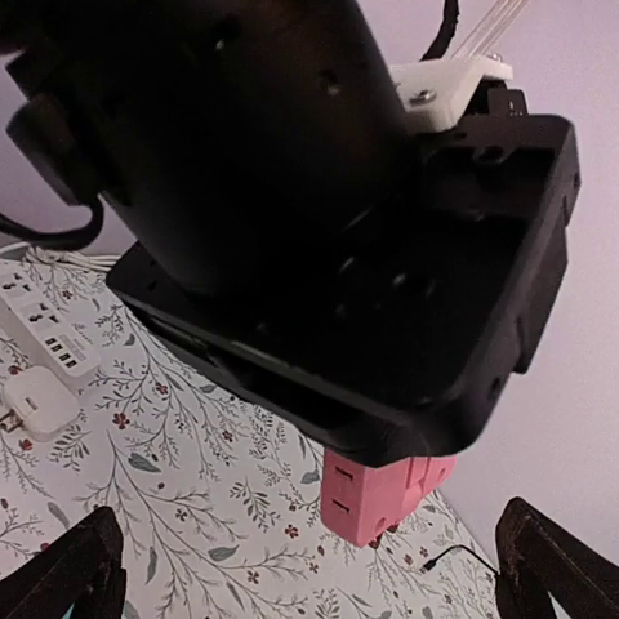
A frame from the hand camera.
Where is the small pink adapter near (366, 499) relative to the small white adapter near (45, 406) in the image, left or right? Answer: right
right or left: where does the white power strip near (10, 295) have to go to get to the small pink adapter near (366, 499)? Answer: right
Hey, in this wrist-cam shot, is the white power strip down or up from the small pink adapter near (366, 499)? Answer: up
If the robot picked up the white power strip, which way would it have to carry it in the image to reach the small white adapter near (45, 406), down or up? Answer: down
